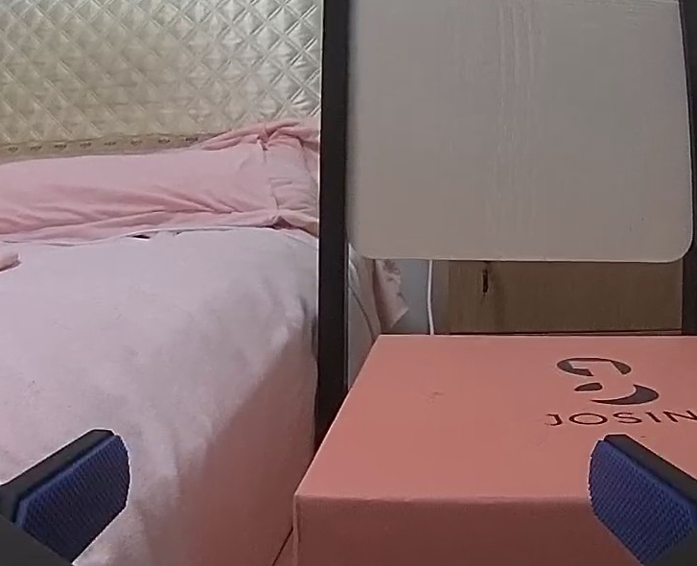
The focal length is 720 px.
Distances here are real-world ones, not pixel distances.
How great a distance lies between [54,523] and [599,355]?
427 mm

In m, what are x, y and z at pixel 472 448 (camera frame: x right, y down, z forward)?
(0.053, 0.071, 0.299)

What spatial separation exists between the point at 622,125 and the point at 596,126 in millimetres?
23

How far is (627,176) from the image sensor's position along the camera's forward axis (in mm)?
566

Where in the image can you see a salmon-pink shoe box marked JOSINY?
[593,437]

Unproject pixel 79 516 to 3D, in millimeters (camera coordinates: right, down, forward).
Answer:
(-48, 42, 117)

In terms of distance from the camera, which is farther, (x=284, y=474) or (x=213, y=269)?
(x=213, y=269)

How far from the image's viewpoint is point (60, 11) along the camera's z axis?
135.5 centimetres

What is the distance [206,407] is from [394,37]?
379mm

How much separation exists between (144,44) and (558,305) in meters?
0.943

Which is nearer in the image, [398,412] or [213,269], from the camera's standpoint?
[398,412]

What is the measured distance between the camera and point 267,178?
3.480 feet

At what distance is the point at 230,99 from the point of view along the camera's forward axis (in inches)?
53.33

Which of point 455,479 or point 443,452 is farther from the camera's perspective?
point 443,452

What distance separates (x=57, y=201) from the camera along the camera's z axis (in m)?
0.996

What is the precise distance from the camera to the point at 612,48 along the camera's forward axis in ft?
1.851

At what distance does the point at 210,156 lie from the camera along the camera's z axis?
1.092 meters

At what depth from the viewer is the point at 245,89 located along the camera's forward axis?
135.4cm
